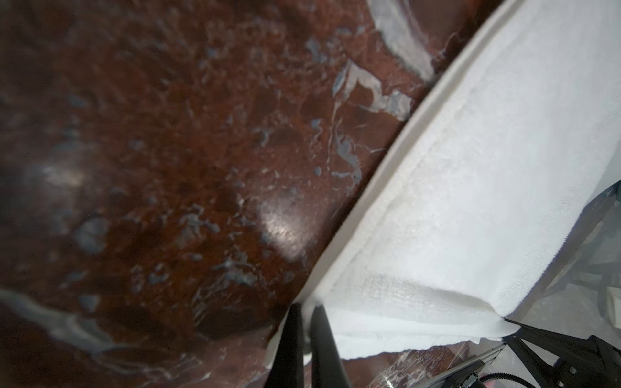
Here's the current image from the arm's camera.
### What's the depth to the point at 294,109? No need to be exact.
~61 mm

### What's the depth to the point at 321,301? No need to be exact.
~95 mm

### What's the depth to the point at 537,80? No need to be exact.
~96 mm

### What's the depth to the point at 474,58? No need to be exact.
~80 mm

